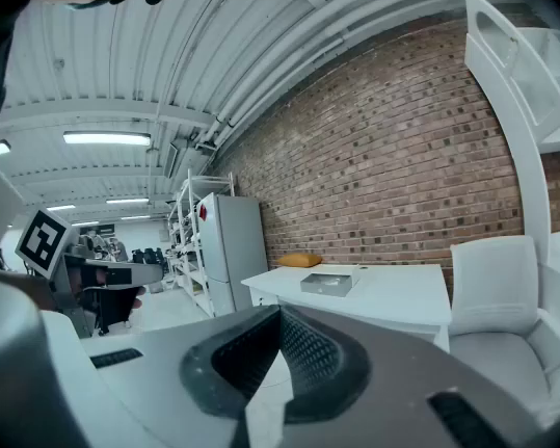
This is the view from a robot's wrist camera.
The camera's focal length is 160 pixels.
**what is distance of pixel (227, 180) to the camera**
I'd say 86.0 in.

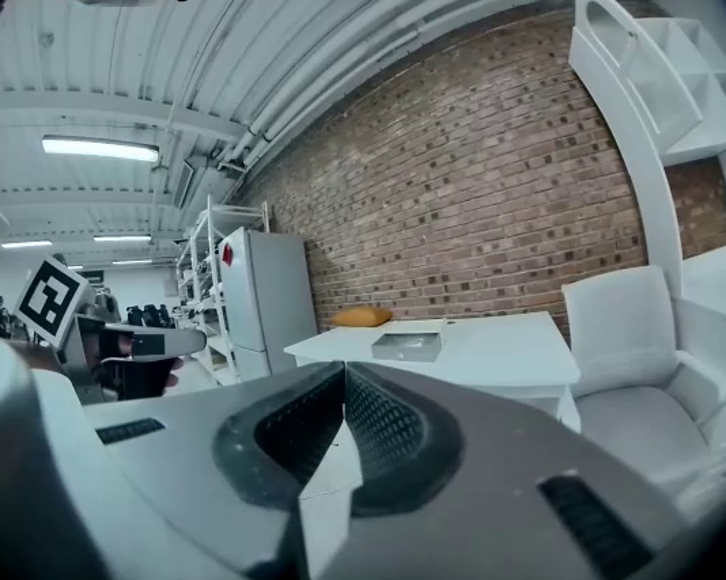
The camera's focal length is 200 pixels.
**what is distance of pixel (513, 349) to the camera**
I'd say 23.8 in.

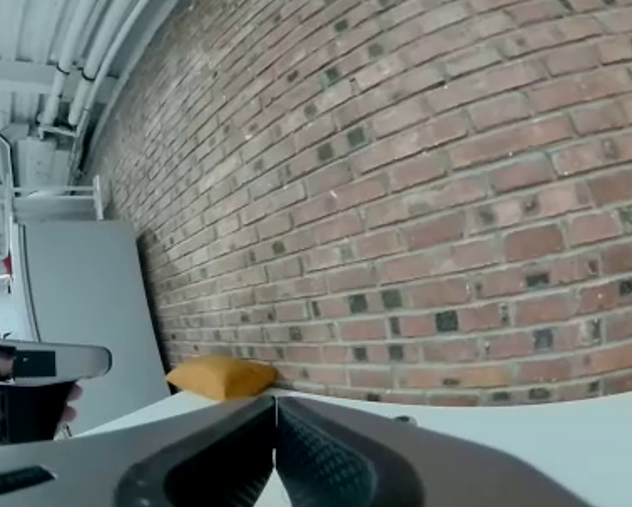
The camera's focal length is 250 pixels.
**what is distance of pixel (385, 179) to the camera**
I'd say 20.3 in.

